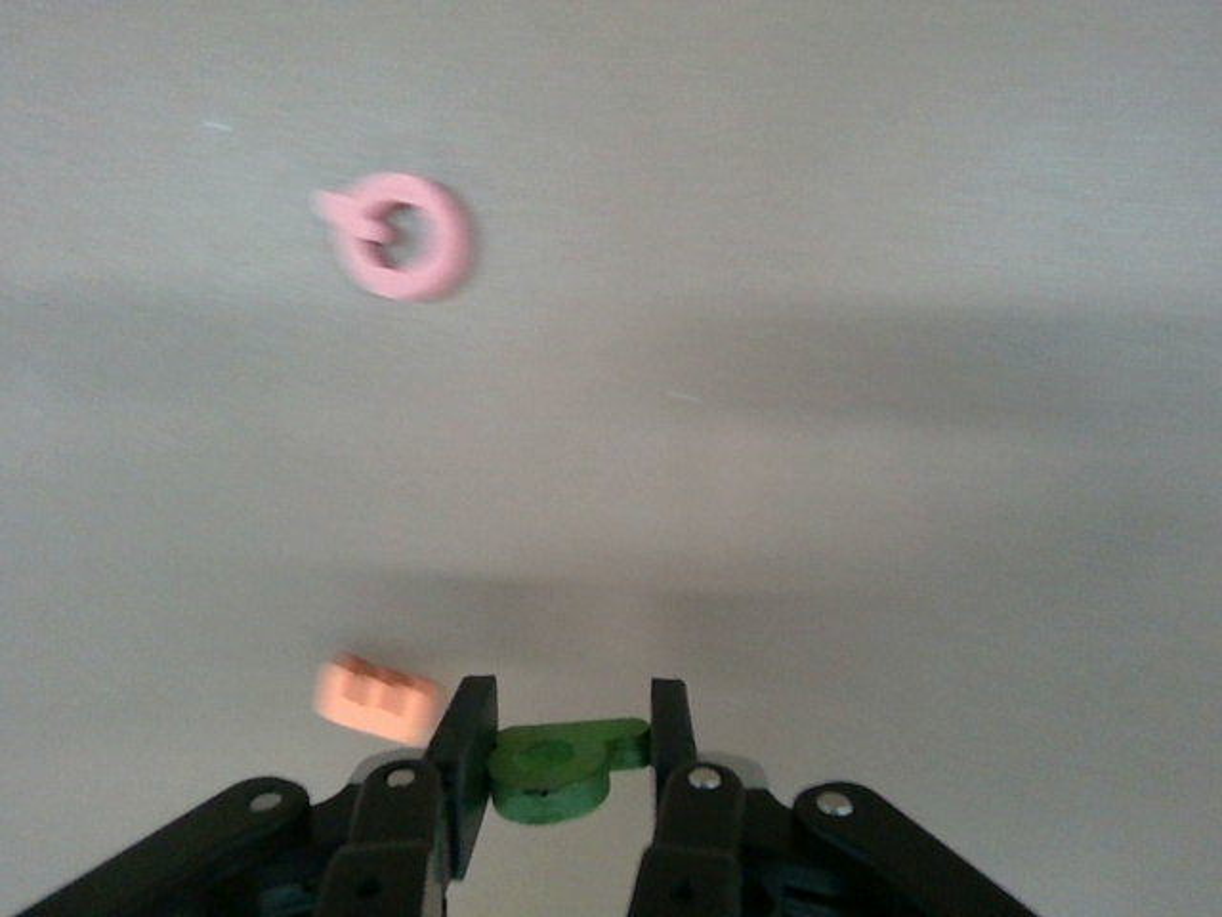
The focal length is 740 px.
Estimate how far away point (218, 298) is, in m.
0.211
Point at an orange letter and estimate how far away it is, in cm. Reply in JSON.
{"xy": [380, 698], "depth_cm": 23.2}
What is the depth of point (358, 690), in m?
0.232
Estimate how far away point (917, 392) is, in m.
0.205
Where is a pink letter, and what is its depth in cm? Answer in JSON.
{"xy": [400, 237], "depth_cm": 20.4}
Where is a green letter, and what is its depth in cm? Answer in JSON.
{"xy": [554, 763], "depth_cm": 14.2}
